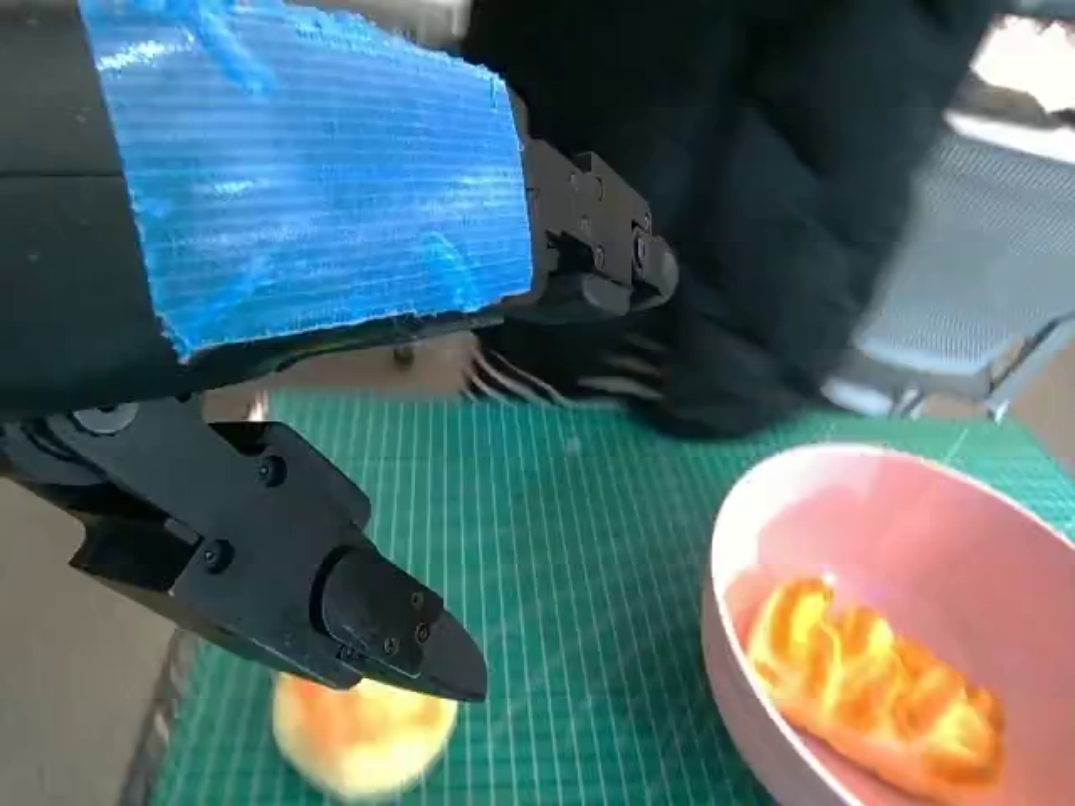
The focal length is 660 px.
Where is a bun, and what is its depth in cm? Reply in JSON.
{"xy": [361, 739], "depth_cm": 25.2}
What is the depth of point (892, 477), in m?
0.336
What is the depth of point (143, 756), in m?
0.264
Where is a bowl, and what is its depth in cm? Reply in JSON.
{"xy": [1008, 556], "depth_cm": 31.6}
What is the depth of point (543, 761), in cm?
28.7
